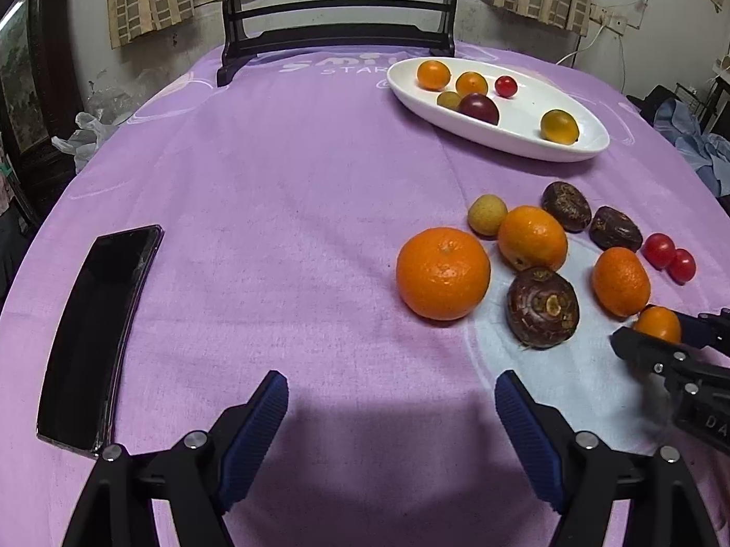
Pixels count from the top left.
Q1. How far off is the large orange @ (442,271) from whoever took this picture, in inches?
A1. 5.4 inches

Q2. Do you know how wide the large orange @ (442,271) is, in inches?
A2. 1.7 inches

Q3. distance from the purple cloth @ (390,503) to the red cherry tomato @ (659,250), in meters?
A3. 0.259 meters

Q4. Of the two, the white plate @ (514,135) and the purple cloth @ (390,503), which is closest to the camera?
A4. the purple cloth

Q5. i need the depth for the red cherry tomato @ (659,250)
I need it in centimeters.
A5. 18.7 centimeters

